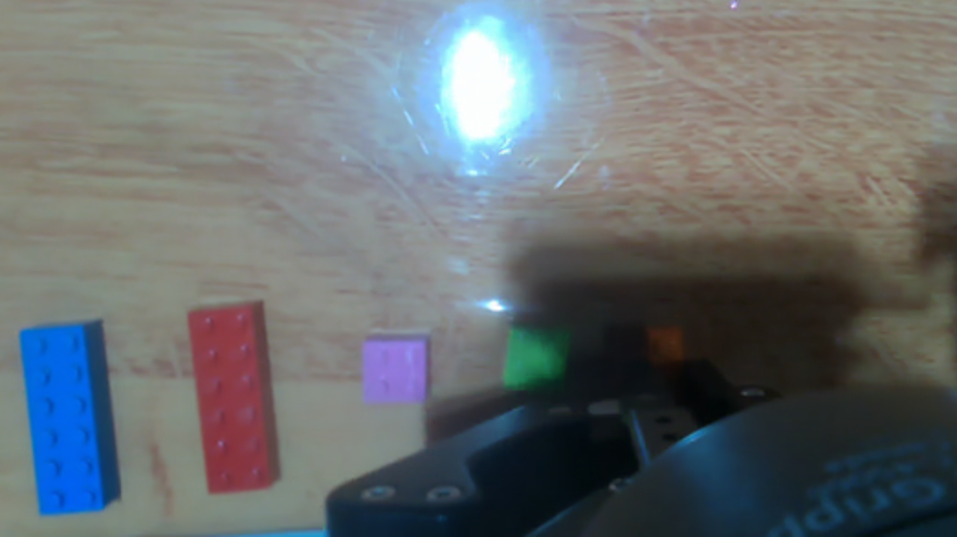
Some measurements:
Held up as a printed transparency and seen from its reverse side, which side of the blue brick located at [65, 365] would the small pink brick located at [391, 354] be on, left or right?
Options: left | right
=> left
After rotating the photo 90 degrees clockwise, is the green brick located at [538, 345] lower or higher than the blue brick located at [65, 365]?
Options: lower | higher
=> lower
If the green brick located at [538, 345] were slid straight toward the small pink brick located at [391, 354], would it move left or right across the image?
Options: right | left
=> left
